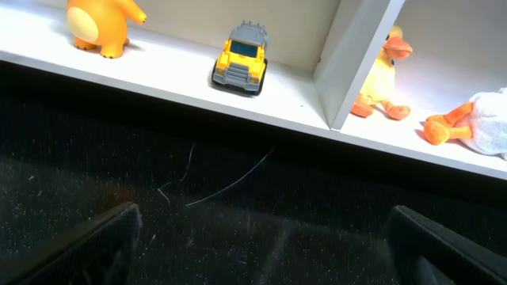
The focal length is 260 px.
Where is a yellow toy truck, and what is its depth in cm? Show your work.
Position in the image: (242, 62)
Endpoints: (235, 86), (254, 24)
Size in pixels = sqrt((254 - 235)**2 + (86 - 24)**2) = 65 px
Actual size ~ 7.6 cm
Distance = focal length * actual size / size in pixels = 260 * 7.6 / 65 = 30.4 cm
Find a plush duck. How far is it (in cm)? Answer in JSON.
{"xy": [377, 90], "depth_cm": 34.2}
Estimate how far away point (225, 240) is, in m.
0.259
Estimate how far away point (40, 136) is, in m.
0.318
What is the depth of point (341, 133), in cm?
30.2
